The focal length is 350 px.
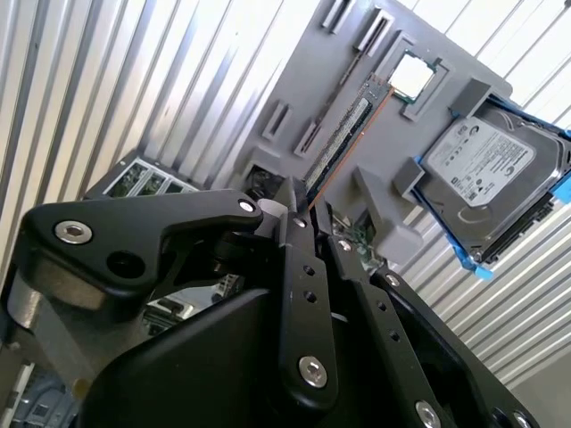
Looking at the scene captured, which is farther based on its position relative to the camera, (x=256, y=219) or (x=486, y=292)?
(x=486, y=292)

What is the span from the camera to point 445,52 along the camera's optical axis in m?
0.33

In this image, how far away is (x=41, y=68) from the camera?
338 millimetres

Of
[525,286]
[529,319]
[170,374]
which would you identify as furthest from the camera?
[529,319]

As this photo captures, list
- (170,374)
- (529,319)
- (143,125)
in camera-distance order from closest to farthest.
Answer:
(170,374), (143,125), (529,319)

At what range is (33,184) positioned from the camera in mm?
397

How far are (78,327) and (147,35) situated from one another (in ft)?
1.08

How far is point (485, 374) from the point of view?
0.09 metres

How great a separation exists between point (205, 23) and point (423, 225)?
32.4 centimetres

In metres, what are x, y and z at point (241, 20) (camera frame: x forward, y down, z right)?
(0.317, -0.175, -0.039)

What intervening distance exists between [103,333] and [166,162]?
34.2 centimetres

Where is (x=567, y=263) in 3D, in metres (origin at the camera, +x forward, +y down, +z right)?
(0.462, 0.067, 0.375)

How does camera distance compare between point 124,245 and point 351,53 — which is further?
point 351,53

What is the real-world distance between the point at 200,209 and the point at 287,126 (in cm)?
28.0

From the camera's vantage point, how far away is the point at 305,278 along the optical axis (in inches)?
3.46

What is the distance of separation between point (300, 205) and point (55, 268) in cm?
8.5

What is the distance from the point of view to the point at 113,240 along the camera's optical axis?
0.230 feet

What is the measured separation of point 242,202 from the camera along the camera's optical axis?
0.11 metres

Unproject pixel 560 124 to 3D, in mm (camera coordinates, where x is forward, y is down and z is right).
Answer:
(368, -94, 291)

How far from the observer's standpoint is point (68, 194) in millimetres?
403

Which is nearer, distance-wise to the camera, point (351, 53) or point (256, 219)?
point (256, 219)

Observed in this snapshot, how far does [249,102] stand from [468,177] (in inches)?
8.50

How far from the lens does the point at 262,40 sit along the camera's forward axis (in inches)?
12.81
